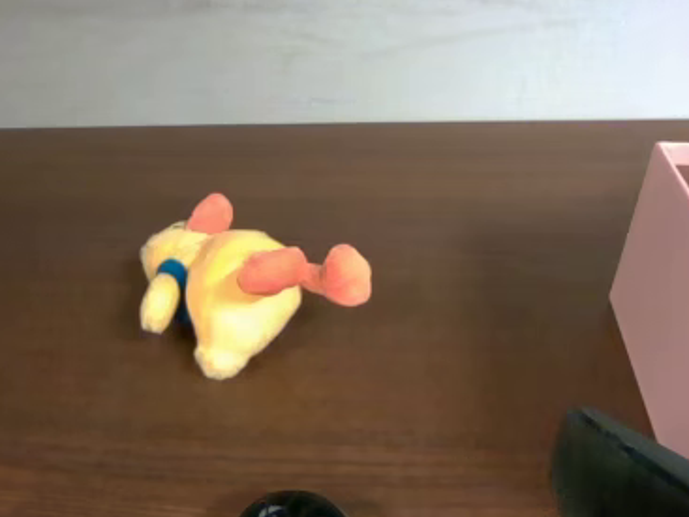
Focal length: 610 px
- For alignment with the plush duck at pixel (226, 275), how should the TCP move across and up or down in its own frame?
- Left 2.2 centimetres; down 9.1 centimetres
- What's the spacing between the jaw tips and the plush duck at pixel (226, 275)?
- About 22.5 centimetres
